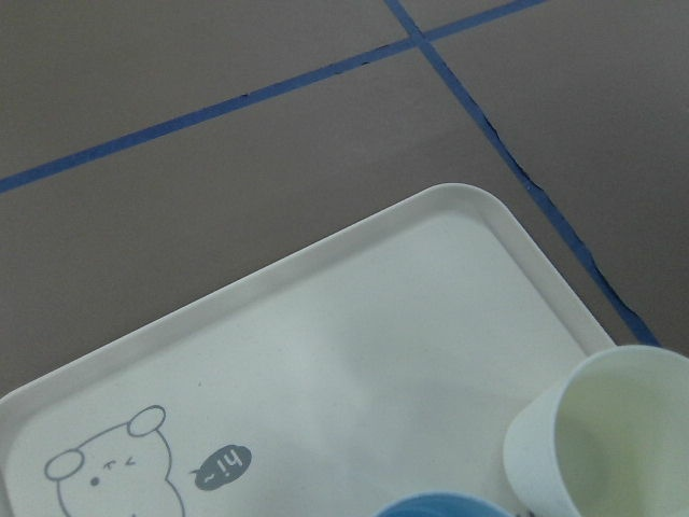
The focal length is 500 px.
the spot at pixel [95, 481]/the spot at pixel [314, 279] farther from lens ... The spot at pixel [314, 279].
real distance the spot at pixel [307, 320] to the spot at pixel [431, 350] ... 7 centimeters.
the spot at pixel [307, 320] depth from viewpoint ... 27 centimeters.
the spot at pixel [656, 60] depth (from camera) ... 36 centimeters.
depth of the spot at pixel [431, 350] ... 27 centimeters.
